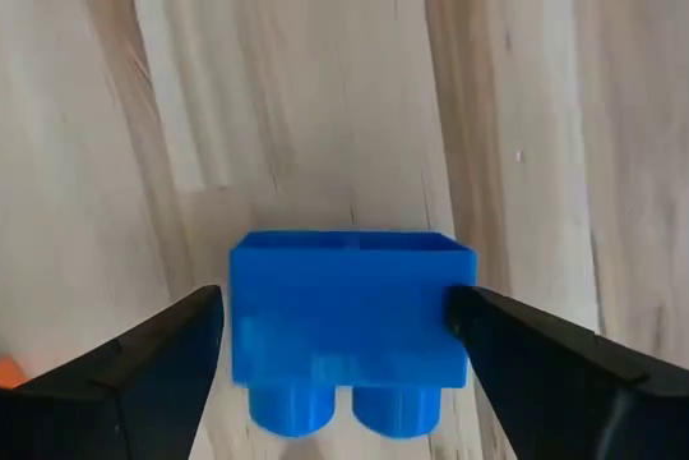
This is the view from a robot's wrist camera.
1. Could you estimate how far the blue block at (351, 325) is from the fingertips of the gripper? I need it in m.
About 0.006 m
